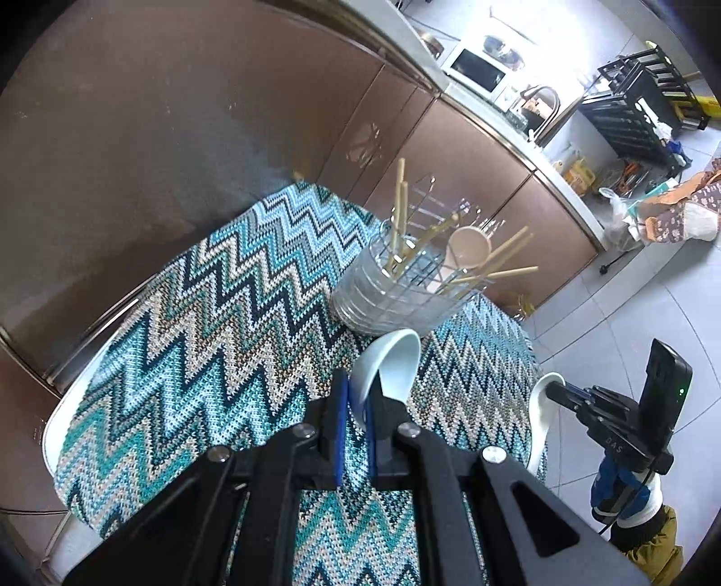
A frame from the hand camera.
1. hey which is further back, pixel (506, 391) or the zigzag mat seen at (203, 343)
Pixel (506, 391).
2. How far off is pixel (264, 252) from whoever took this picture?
About 31.5 centimetres.
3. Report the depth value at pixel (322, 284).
About 33.3 centimetres.
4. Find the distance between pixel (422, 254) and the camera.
About 23.6 centimetres.
